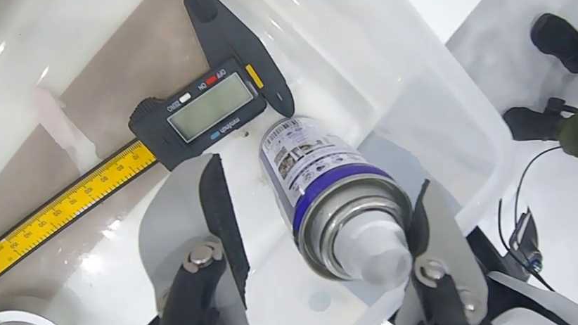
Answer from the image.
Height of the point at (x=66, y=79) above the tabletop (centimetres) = 0.0
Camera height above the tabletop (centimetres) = 19.2
